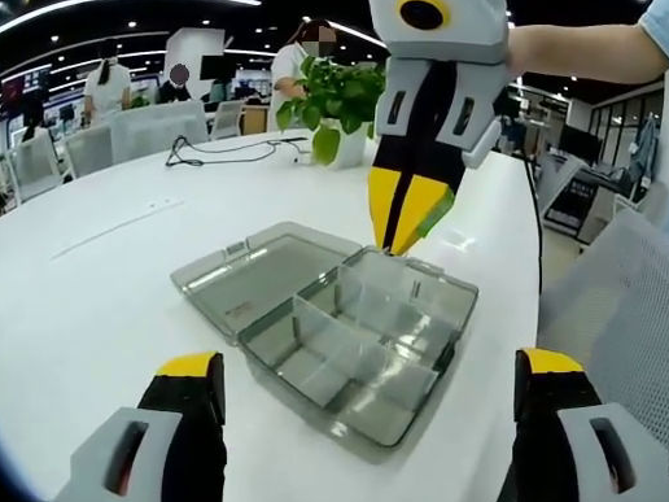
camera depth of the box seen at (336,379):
188mm
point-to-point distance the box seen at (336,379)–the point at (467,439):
106mm
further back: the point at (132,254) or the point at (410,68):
the point at (132,254)
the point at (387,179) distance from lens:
150mm
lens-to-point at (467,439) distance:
140mm
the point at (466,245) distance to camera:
377mm
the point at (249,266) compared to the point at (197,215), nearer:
the point at (249,266)
